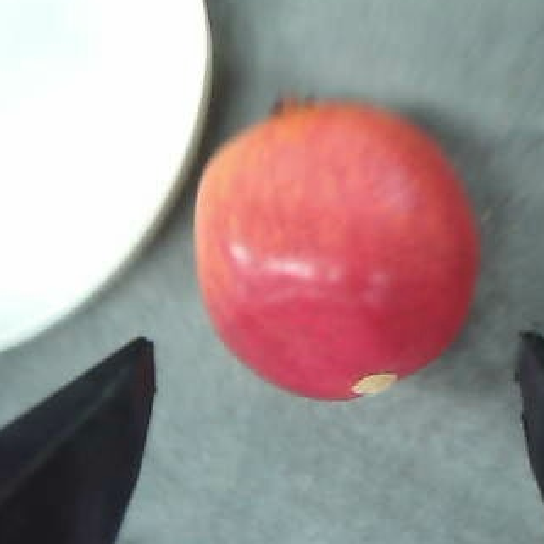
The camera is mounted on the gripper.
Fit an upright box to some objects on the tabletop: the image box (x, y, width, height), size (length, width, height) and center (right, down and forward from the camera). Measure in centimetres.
1. red pomegranate: [195, 102, 285, 298]; [7.1, 6.4, 7.3]; [2.4, -0.4, 20.9] cm

